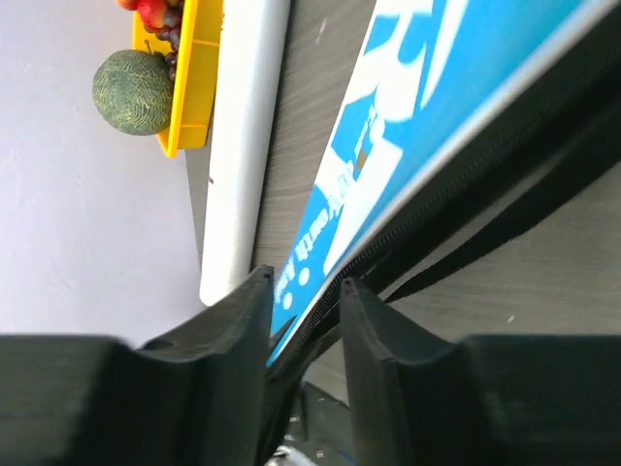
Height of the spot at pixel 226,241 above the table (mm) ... 46
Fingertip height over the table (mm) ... 153
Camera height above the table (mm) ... 236
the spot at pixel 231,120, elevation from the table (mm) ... 55
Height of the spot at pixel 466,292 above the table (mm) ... 0
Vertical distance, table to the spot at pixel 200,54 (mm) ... 37
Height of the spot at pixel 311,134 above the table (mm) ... 0
